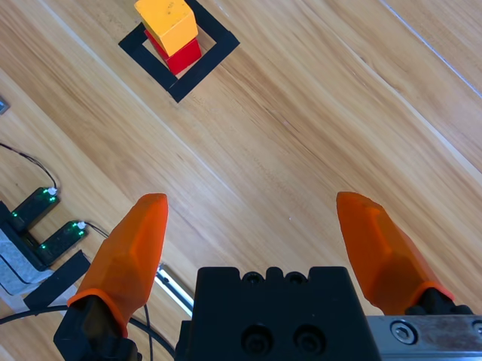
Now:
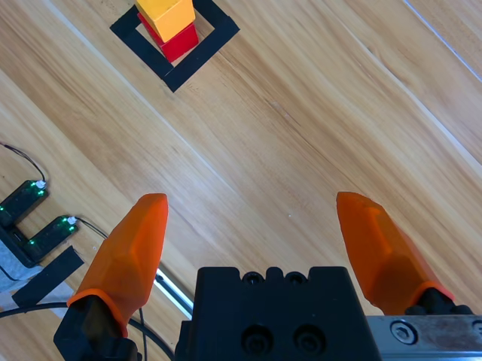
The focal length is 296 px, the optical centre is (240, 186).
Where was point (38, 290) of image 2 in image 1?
[49, 293]
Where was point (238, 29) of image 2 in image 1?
[238, 43]
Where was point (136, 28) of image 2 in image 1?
[143, 44]
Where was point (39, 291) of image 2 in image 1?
[50, 294]
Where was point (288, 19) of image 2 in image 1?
[285, 32]
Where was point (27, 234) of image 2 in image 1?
[39, 239]
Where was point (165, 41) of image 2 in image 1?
[170, 55]
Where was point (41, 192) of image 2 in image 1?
[53, 198]
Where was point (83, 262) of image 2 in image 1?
[90, 265]
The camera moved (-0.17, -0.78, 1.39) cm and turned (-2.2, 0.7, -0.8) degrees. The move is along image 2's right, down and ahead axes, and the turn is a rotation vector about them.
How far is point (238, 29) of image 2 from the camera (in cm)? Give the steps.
Match in image 1: (238, 43)
Lens distortion: small
With the camera's turn undone = (238, 43) rotated by (2.2, -0.7, 0.8) degrees = (236, 29)
Disparity in x = 236 - 238 = -2 px, too small to triangulate
Depth ≈ 32.5 cm
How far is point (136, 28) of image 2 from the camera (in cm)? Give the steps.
Match in image 1: (143, 44)
Lens distortion: small
With the camera's turn undone = (143, 44) rotated by (2.2, -0.7, 0.8) degrees = (139, 28)
Disparity in x = 139 - 136 = 3 px, too small to triangulate
Depth ≈ 32.5 cm
